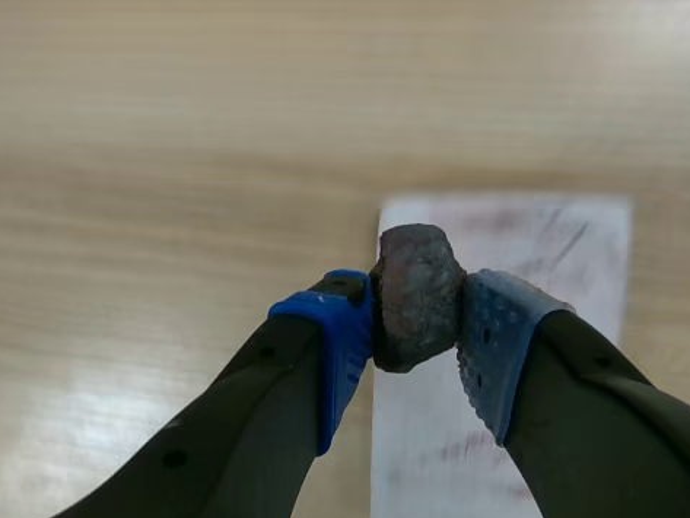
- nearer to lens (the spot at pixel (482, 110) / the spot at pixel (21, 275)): the spot at pixel (482, 110)
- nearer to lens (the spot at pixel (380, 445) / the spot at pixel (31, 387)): the spot at pixel (380, 445)
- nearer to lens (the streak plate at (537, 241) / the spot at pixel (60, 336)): the streak plate at (537, 241)
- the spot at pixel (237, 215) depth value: 17.3 cm
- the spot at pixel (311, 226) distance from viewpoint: 16.8 cm
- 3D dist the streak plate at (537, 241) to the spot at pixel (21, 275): 16.5 cm
